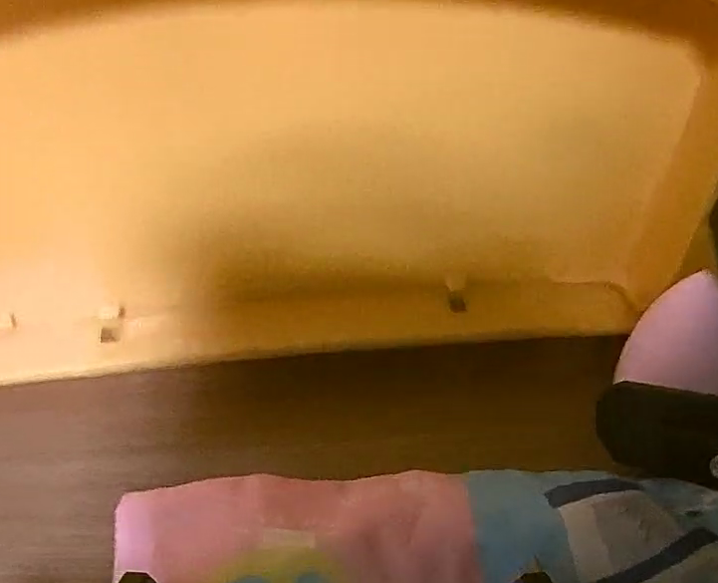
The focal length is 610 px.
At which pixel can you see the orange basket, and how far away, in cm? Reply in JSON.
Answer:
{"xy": [243, 146], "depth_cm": 13.2}

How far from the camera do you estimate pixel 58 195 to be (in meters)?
0.129

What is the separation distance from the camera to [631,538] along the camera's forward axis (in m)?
0.114

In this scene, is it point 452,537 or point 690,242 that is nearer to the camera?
point 452,537

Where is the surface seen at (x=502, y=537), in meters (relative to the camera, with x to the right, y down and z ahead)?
(0.030, 0.049, 0.115)

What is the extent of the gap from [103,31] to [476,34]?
74mm

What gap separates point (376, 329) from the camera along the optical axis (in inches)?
6.29

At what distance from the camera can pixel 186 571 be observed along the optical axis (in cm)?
11.3

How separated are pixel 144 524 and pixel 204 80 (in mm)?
97

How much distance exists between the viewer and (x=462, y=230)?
6.26 inches

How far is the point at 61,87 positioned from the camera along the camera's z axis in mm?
111

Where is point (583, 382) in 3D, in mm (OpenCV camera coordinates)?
(66, 24, 170)

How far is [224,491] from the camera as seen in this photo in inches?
5.01

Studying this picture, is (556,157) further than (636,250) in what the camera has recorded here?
No

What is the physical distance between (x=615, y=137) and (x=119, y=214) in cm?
12.2

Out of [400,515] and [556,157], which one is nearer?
[400,515]

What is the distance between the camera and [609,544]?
4.46 inches

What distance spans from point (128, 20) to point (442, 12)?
61mm
